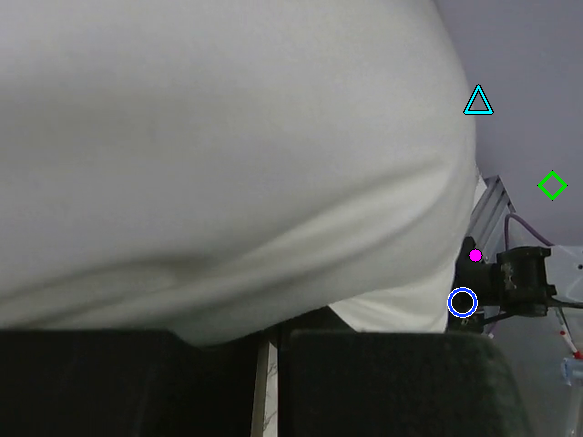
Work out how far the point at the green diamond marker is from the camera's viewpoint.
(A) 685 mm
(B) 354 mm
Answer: (A) 685 mm
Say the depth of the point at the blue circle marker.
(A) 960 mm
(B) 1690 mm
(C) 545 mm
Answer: (C) 545 mm
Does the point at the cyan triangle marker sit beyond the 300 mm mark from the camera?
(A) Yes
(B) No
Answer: (A) Yes
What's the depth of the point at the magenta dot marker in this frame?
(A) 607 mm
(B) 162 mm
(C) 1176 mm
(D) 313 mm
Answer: (A) 607 mm
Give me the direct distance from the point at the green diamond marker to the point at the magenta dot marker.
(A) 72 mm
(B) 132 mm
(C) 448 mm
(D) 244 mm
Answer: (D) 244 mm
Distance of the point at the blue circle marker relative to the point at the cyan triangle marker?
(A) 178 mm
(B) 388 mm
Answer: (B) 388 mm
